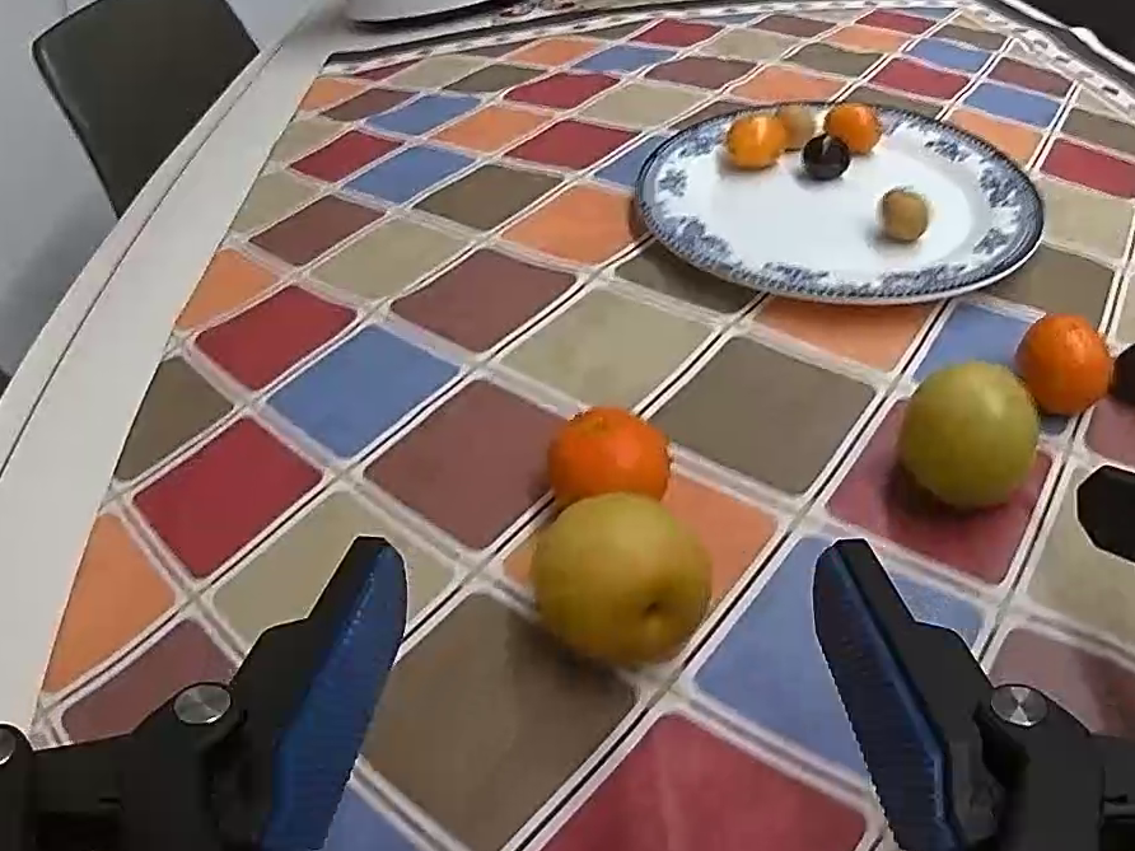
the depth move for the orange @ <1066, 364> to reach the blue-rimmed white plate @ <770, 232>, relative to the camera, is farther
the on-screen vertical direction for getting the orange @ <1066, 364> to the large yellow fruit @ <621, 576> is down
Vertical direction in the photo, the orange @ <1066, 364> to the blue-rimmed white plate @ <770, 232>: up.
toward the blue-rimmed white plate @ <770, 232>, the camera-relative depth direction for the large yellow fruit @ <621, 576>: farther
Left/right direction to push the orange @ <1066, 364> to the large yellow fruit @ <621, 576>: left.
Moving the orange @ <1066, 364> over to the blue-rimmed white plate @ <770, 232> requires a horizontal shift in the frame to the left.
